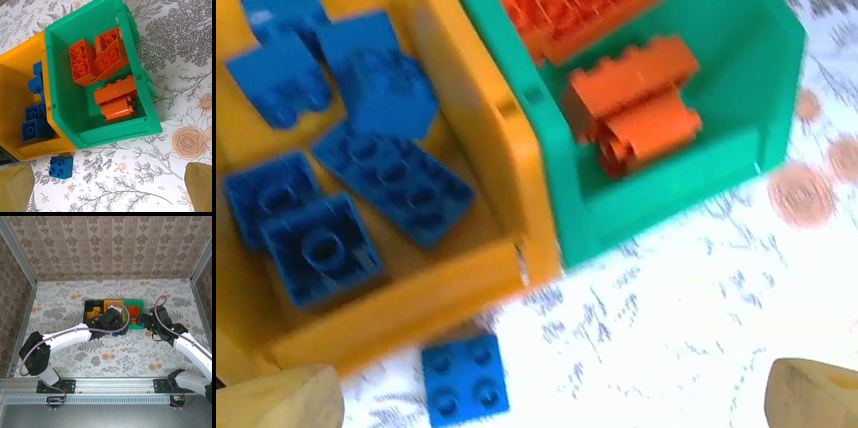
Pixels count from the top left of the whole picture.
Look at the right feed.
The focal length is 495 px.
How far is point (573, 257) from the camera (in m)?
0.20
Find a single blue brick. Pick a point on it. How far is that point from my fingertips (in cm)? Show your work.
Where the fingertips would meet: pixel (552, 384), depth ≈ 9.4 cm
Single blue brick: pixel (464, 377), depth ≈ 19.5 cm
Ahead = object depth - fingertip depth = 19.5 - 9.4 = 10.1 cm
Right of the fingertips ≈ -3.3 cm
Down from the fingertips ≈ 3.5 cm
Straight-line distance = √(ahead² + right² + down²) = √(10.1² + (-3.3)² + 3.5²) = 11.2 cm
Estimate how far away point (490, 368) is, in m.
0.20
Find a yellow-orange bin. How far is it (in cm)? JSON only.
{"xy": [475, 63], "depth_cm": 16.9}
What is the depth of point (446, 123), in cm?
23.4
